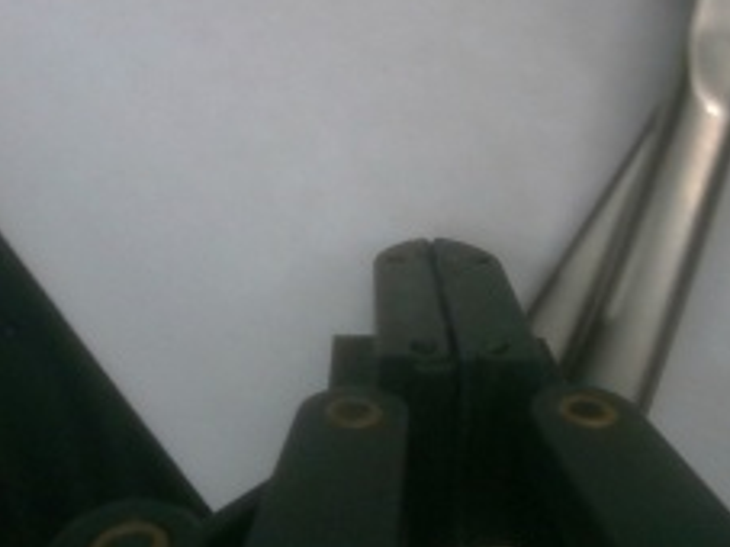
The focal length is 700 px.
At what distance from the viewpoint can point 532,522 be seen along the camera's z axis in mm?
71

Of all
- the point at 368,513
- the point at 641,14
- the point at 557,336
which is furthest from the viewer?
the point at 641,14

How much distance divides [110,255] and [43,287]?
14 mm

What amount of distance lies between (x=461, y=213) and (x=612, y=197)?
2.4cm

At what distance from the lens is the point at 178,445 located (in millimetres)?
120

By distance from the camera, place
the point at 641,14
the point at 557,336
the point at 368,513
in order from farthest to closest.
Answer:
1. the point at 641,14
2. the point at 557,336
3. the point at 368,513

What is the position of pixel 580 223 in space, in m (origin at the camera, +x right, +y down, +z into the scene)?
(0.035, -0.008, 0.112)

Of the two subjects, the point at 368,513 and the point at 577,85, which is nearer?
the point at 368,513

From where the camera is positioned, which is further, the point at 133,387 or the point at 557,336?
the point at 133,387

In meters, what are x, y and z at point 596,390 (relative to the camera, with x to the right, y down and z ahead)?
(0.024, 0.012, 0.072)

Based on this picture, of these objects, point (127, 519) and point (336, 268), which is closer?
point (127, 519)

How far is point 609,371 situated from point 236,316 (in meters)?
0.061

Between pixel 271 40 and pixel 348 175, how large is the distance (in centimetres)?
2.9

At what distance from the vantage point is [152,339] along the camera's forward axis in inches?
4.79

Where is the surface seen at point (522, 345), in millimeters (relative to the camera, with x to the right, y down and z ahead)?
(17, 8, 76)

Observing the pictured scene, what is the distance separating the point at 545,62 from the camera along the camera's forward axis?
0.378 ft

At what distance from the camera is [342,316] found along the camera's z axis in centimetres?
11.7

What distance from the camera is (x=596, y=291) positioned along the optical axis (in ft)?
0.304

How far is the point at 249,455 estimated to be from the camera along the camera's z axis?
0.118 m

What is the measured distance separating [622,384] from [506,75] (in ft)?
0.180

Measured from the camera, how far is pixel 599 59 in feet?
0.374

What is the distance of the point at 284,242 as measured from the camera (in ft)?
0.392
